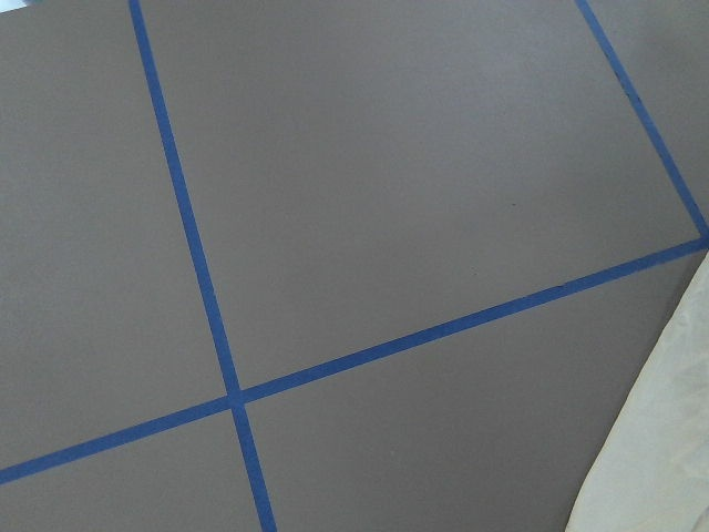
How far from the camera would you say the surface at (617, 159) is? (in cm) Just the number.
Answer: 44.1
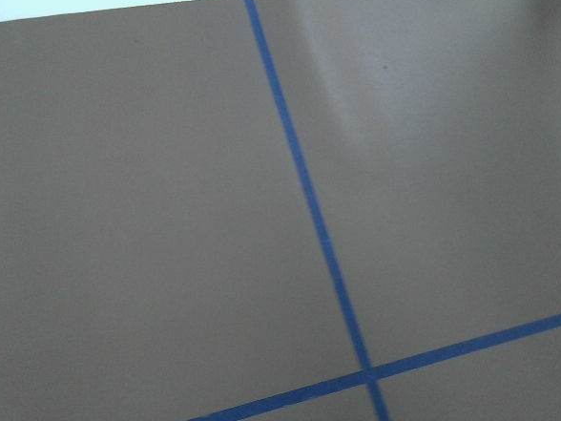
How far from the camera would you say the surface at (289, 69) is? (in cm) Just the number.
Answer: 44.8
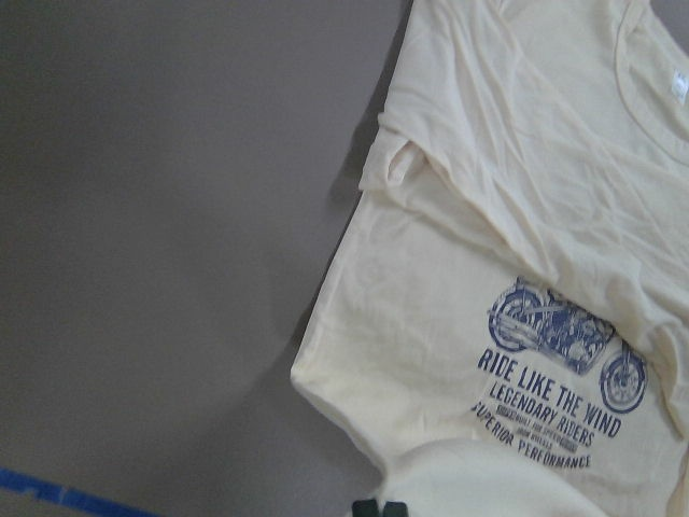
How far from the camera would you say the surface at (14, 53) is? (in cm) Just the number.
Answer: 27.8
